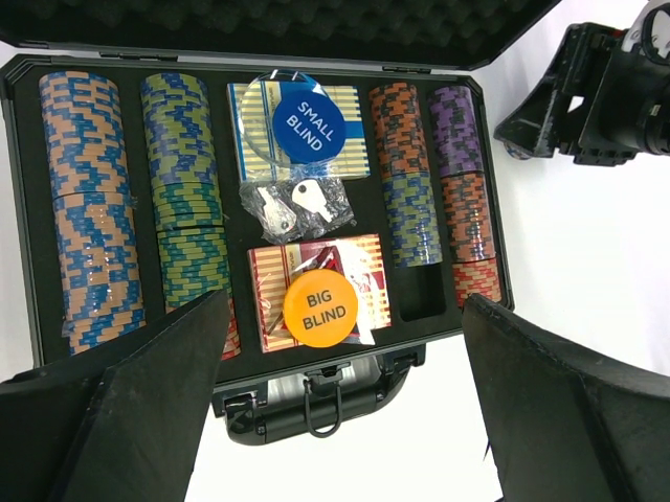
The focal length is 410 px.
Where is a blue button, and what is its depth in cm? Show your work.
Position in the image: (308, 122)
Opposite edges: (273, 132), (344, 120)
Size in the image = sqrt((344 - 273)**2 + (132 - 120)**2) = 72 px
Physical size ~ 4.8 cm
Distance from the camera = focal length * physical size / size in the image = 410 * 4.8 / 72 = 27.3 cm
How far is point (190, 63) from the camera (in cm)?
25.6
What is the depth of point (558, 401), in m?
0.08
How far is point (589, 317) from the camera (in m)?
0.44
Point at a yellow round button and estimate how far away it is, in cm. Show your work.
Position in the image: (321, 300)
Opposite edges: (320, 269), (320, 347)
Size in the image = 347 - 269 = 78 px
Physical size ~ 4.8 cm
Distance from the camera = focal length * physical size / size in the image = 410 * 4.8 / 78 = 25.2 cm
